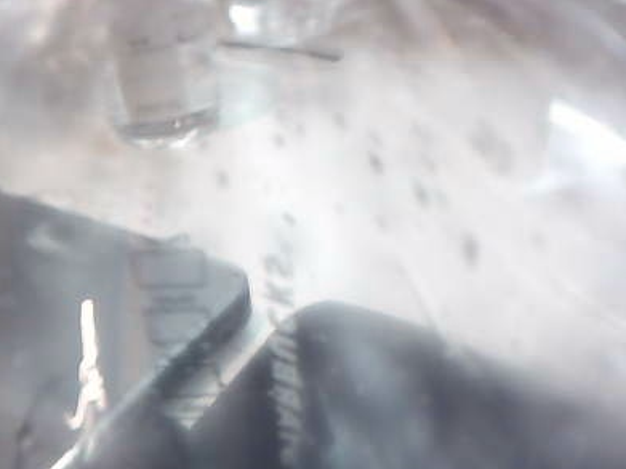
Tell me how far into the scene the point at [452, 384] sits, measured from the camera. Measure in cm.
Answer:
~21.6 cm
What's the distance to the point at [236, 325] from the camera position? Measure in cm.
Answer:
~23.5 cm
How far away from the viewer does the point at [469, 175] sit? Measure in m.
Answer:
~0.312 m
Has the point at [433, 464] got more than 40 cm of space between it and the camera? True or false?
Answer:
False
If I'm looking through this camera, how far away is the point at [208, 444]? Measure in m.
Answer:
~0.193 m
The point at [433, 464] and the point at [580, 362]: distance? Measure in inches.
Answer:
~2.4 in
